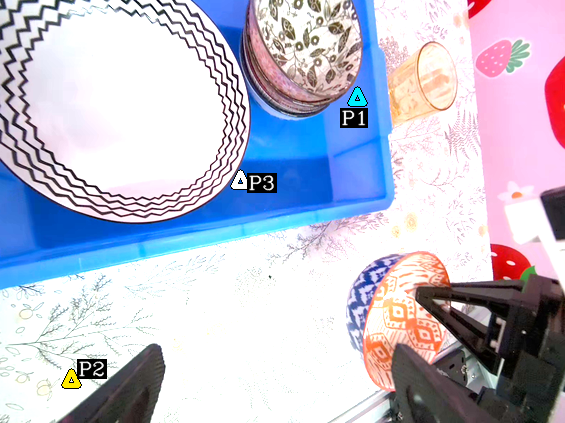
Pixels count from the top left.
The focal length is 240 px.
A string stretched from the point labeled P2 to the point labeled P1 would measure 413 mm.
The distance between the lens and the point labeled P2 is 221 mm.
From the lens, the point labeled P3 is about 293 mm away.
